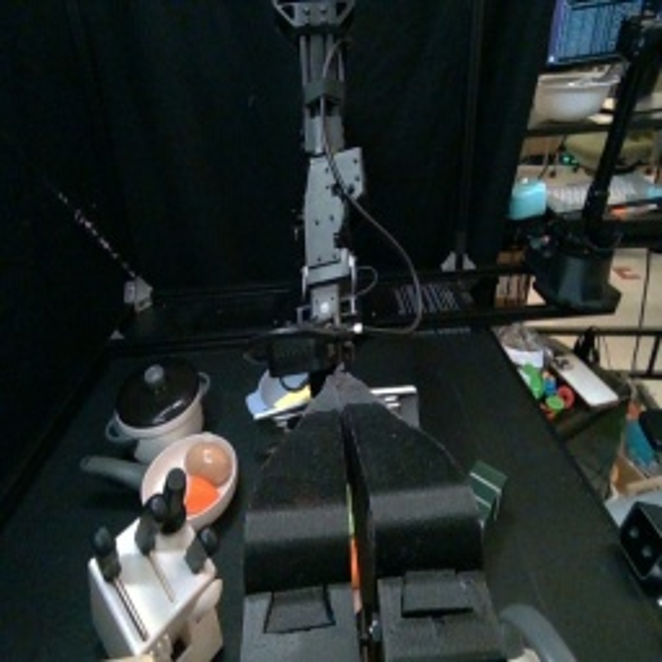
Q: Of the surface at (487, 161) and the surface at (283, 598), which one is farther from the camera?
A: the surface at (487, 161)
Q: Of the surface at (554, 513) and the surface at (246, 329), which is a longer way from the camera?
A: the surface at (246, 329)
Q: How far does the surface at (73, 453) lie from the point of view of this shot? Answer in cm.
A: ~56.4 cm
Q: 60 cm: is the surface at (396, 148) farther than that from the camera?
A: yes
